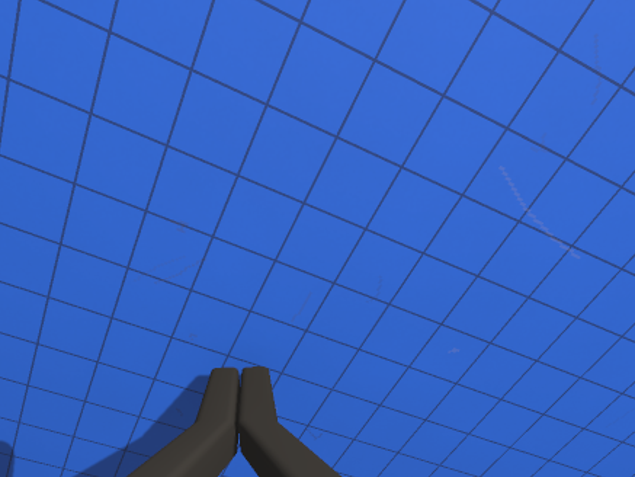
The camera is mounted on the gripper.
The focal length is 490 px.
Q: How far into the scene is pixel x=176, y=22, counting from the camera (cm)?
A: Looks like 8.5 cm.
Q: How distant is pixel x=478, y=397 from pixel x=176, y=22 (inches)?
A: Approximately 4.4 in.
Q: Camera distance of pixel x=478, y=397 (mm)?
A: That's 129 mm.
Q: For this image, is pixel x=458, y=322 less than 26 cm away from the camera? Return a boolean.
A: True
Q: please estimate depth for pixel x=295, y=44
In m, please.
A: Roughly 0.088 m from the viewpoint.
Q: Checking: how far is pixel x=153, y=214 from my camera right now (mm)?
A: About 98 mm.
